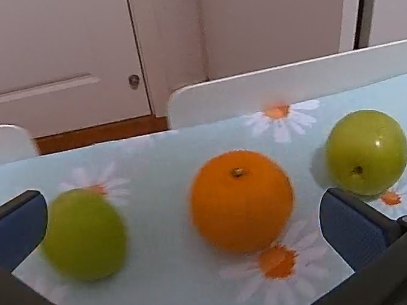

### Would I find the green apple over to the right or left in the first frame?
Right.

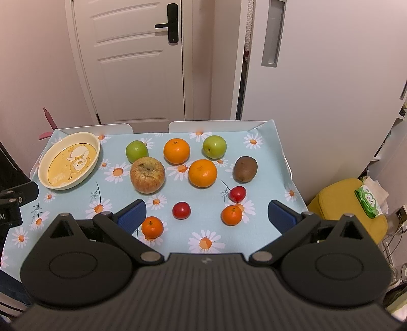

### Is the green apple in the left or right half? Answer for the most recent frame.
Left.

